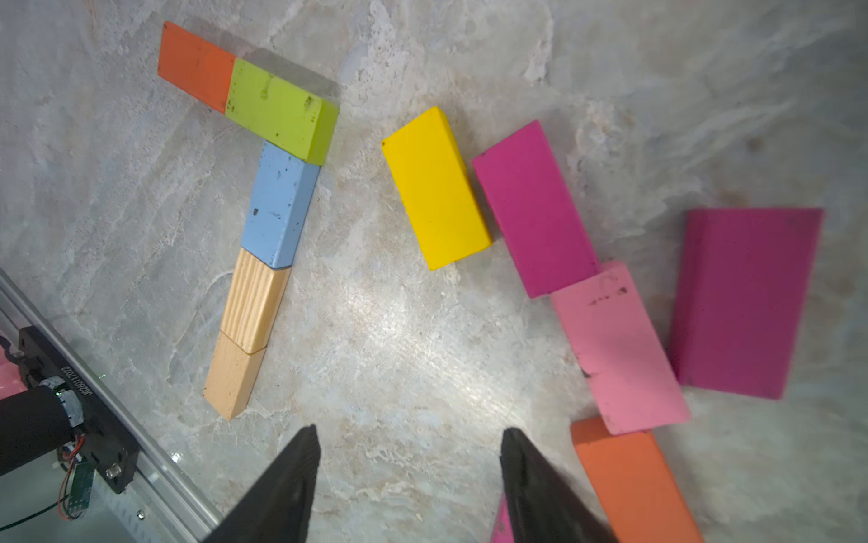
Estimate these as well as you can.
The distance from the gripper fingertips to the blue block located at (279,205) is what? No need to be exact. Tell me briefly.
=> approx 14 centimetres
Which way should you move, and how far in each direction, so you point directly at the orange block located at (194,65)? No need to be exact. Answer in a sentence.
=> Go 13 centimetres left and 11 centimetres up.
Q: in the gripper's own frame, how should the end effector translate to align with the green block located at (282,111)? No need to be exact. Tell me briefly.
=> 7 centimetres left and 9 centimetres up, then it's aligned.
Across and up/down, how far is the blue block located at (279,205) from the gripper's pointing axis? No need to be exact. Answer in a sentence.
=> The alignment correction needed for the blue block located at (279,205) in the gripper's own frame is 8 centimetres left and 4 centimetres up.
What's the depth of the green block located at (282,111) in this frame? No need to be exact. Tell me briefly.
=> Estimated at 16 centimetres.
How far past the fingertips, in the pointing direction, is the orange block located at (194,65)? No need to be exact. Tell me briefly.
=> 14 centimetres.
